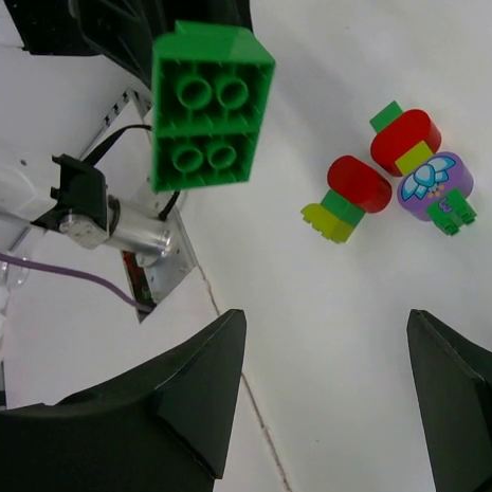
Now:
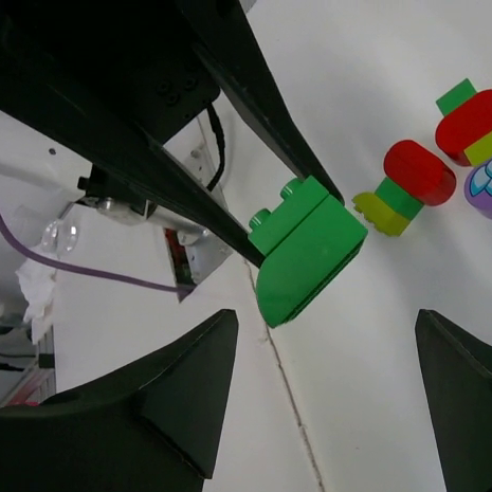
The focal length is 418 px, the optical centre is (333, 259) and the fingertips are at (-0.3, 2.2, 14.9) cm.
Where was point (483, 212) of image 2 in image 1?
[414, 214]
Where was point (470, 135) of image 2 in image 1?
[399, 149]
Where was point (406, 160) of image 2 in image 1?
[347, 173]
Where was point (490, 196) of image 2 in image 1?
[419, 199]
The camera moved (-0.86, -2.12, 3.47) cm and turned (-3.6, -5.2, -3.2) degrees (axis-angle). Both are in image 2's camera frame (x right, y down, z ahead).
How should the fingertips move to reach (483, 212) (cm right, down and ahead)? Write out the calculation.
Same point in image 1: (414, 214)
Lens distortion: small
With the camera's turn undone = (414, 214) rotated by (3.6, 5.2, 3.2) degrees = (458, 192)
Parallax in x = 458 - 483 = -25 px
Pixels from centre = 458 - 333 = 125 px
Depth = (focal length · move right - pixels from centre · move ahead) / parallax = (418 · (-0.86) - 125 · 3.47) / (-25) = (-359.48 - 433.75) / (-25) = -793.23 / (-25) = 31.7 cm
Right of the camera = (x - centre x) · depth / focal length = (483 - 333) · 31.7 / 418 = 11.4 cm
Down from the camera = (y - centre y) · depth / focal length = (212 - 259) · 31.7 / 418 = -3.6 cm
Offset = (right, down, depth) - fingertips = (11.4, -3.6, 31.7) - (-0.3, 2.2, 14.9) = (11.7, -5.8, 16.8) cm
Between the fingers? no
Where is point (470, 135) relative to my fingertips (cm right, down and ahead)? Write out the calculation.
Same point in image 1: (399, 149)
Lens distortion: small
With the camera's turn undone = (399, 149) rotated by (3.6, 5.2, 3.2) degrees = (447, 123)
Parallax in x = 447 - 470 = -23 px
Pixels from centre = 447 - 333 = 114 px
Depth = (focal length · move right - pixels from centre · move ahead) / parallax = (418 · (-0.86) - 114 · 3.47) / (-23) = (-359.48 - 395.58) / (-23) = -755.06 / (-23) = 32.8 cm
Right of the camera = (x - centre x) · depth / focal length = (470 - 333) · 32.8 / 418 = 10.8 cm
Down from the camera = (y - centre y) · depth / focal length = (135 - 259) · 32.8 / 418 = -9.7 cm
Offset = (right, down, depth) - fingertips = (10.8, -9.7, 32.8) - (-0.3, 2.2, 14.9) = (11.1, -11.9, 17.9) cm
Between the fingers? no
